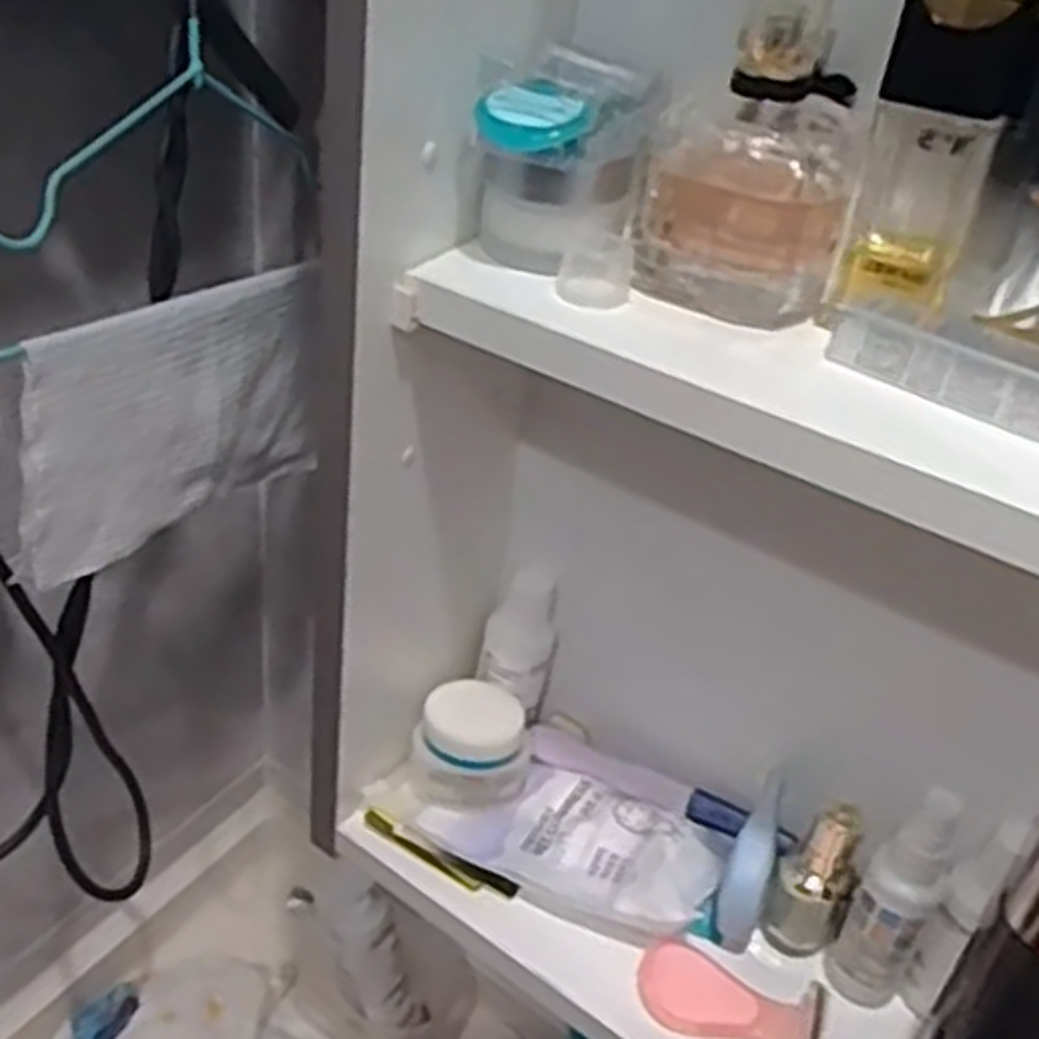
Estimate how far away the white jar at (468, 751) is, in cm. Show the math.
Edges: (468, 678), (468, 807)
Actual size ≈ 6.4 cm
Size in the image = 807 − 678 = 129 px
Focal length ≈ 1160 px
Depth = focal length × actual size ÷ size in the image = 1160 × 6.4 ÷ 129 = 57.6 cm
